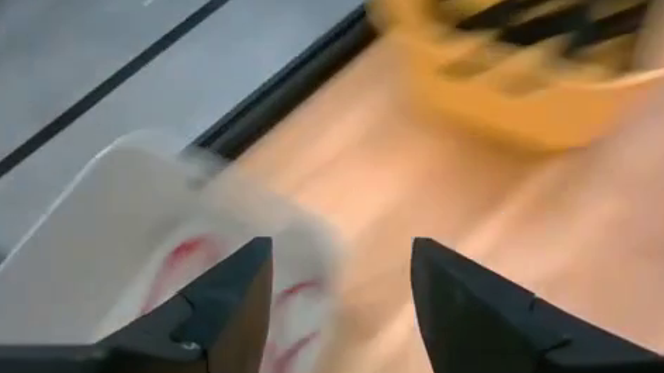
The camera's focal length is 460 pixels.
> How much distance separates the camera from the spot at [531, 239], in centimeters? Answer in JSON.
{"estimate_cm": 25}
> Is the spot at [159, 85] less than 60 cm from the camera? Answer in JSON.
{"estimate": false}
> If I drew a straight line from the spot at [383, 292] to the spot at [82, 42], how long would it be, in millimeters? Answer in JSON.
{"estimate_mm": 1855}
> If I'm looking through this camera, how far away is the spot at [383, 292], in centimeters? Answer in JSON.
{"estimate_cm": 25}
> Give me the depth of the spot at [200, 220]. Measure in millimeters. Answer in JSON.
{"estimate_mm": 283}
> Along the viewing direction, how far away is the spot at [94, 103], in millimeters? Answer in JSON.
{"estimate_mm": 1514}
